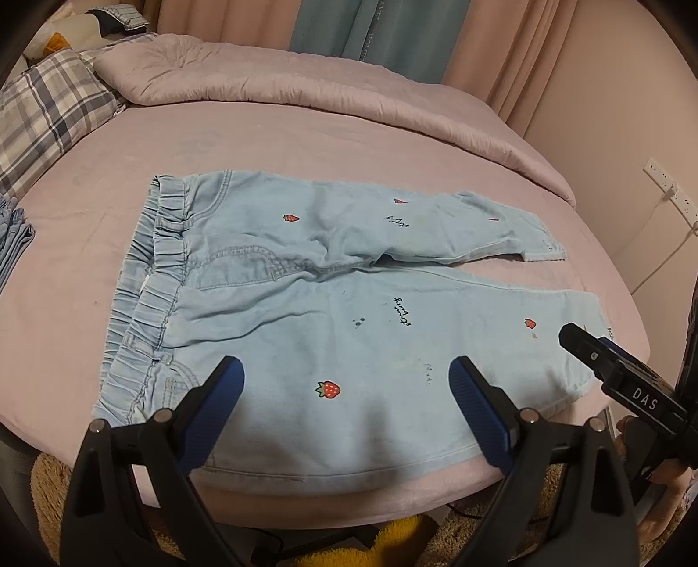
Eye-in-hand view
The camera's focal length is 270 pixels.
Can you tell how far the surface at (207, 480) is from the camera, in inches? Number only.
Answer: 4.7
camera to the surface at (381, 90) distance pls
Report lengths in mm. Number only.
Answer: 724
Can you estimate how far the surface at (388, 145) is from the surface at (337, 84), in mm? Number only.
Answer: 255
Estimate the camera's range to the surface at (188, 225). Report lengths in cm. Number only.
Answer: 22.4
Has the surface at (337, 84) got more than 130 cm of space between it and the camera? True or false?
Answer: False.
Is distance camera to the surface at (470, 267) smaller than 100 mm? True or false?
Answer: False.
